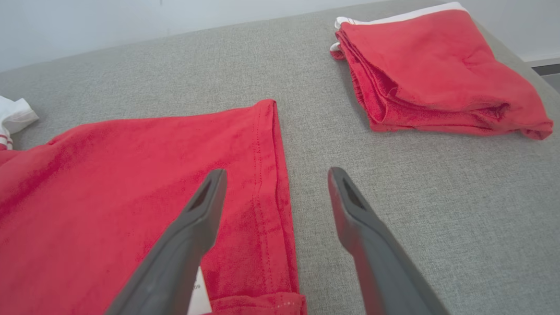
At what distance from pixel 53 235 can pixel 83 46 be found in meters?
0.475

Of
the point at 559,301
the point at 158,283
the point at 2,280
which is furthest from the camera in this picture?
the point at 2,280

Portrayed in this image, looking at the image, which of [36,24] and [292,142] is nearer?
[292,142]

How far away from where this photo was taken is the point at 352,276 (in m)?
0.156

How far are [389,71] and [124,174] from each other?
220 millimetres

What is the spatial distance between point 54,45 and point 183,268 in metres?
0.644

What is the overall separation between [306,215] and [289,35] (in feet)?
0.786

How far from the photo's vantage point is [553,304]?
0.455ft

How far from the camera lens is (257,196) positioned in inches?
7.17

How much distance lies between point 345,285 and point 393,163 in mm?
99

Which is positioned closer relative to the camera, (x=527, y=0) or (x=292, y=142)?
(x=292, y=142)

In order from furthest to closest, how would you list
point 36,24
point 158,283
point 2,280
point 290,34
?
point 36,24 > point 290,34 > point 2,280 > point 158,283

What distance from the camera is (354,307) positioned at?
147mm

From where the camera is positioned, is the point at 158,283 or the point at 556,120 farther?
the point at 556,120

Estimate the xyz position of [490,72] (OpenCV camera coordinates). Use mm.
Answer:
(183, -74, 218)

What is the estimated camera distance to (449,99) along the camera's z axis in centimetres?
17.8

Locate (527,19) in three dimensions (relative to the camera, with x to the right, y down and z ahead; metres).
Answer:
(0.569, -0.318, 0.564)

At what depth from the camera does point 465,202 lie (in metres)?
0.176

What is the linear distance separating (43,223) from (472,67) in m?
0.382

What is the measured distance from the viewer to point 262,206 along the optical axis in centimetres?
17.6

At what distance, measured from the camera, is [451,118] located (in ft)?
0.630

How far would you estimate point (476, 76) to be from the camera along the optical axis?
0.214 metres

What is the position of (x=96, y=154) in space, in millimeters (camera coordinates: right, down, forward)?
(-155, -2, 218)
